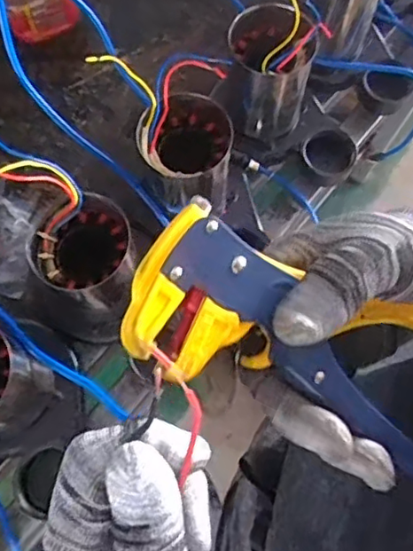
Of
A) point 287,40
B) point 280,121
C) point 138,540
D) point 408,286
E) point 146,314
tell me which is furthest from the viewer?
point 280,121

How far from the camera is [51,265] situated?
1.788 feet

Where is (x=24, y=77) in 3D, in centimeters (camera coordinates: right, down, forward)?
(-17.7, -19.2, 54.9)

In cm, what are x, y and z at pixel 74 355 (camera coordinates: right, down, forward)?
(-14.3, 8.3, 65.0)

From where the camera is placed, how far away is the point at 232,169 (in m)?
0.696

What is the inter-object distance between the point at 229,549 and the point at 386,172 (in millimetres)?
1247

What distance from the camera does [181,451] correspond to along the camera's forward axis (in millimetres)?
236

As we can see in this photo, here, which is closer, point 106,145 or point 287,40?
point 287,40

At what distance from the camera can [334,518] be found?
0.363 m

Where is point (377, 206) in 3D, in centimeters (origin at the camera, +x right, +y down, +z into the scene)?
(48.1, -19.7, 163.5)

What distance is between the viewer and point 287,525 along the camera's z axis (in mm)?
412

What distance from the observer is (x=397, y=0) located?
0.756 meters

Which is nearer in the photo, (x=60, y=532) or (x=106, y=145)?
(x=60, y=532)

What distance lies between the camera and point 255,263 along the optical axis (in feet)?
0.859

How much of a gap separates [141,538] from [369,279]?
0.132m

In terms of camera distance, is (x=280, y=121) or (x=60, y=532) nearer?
(x=60, y=532)

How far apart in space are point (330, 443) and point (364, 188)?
1.454m

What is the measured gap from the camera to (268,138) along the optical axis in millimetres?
704

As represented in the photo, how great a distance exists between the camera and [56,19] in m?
0.736

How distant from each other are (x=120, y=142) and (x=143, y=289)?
21.42 inches

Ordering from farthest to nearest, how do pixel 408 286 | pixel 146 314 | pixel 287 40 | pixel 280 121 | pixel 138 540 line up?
pixel 280 121, pixel 287 40, pixel 408 286, pixel 146 314, pixel 138 540

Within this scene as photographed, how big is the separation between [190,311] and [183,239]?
0.031 meters

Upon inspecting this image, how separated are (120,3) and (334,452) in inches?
29.01
